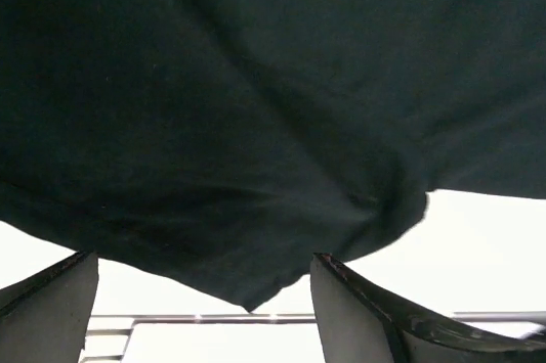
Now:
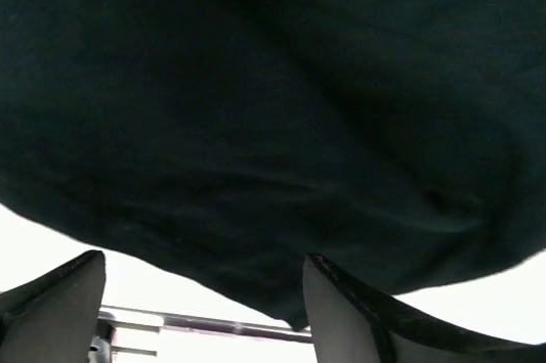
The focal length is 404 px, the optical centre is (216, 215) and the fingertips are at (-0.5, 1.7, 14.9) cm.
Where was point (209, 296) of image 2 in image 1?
[181, 292]
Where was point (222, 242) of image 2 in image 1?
[201, 244]
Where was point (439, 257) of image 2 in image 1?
[353, 239]
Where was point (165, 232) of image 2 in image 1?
[157, 239]
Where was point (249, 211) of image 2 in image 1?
[226, 217]
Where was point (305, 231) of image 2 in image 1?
[265, 230]
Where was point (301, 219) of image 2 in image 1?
[264, 220]
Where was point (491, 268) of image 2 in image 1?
[383, 243]
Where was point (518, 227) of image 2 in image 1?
[399, 215]
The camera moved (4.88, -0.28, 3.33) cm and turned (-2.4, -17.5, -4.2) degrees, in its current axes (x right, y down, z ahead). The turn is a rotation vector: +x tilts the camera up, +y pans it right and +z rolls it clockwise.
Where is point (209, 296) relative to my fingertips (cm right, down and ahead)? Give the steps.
Same point in image 1: (181, 292)
Lens distortion: small
Corrected for the turn = (181, 292) rotated by (2.4, 17.5, 4.2) degrees = (301, 278)
Disparity in x = 301 − 209 = 92 px
Pixels from centre = 301 − 216 = 85 px
Depth = (focal length × move right − pixels from centre × move ahead) / disparity = (404 × 4.88 − 85 × 3.33) / 92 = (1971.52 − 283.05) / 92 = 1688.47 / 92 = 18.4 cm
Right of the camera = (x − centre x) × depth / focal length = (209 − 216) × 18.4 / 404 = -0.3 cm
Down from the camera = (y − centre y) × depth / focal length = (296 − 215) × 18.4 / 404 = 3.7 cm
From the fingertips = (right, down, depth) − fingertips = (-0.3, 3.7, 18.4) − (-0.5, 1.7, 14.9) = (0.2, 2.0, 3.5) cm
Is that point where the fingertips would close? no
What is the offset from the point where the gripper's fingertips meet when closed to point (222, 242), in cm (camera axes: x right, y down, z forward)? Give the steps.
Same point in image 1: (201, 244)
Lens distortion: small
Corrected for the turn = (201, 244) rotated by (2.4, 17.5, 4.2) degrees = (325, 231)
Disparity in x = 325 − 222 = 103 px
Pixels from centre = 325 − 216 = 109 px
Depth = (focal length × move right − pixels from centre × move ahead) / disparity = (404 × 4.88 − 109 × 3.33) / 103 = (1971.52 − 362.97) / 103 = 1608.55 / 103 = 15.6 cm
Right of the camera = (x − centre x) × depth / focal length = (222 − 216) × 15.6 / 404 = 0.2 cm
Down from the camera = (y − centre y) × depth / focal length = (242 − 215) × 15.6 / 404 = 1.0 cm
From the fingertips = (right, down, depth) − fingertips = (0.2, 1.0, 15.6) − (-0.5, 1.7, 14.9) = (0.7, -0.7, 0.7) cm
Is that point where the fingertips would close? maybe
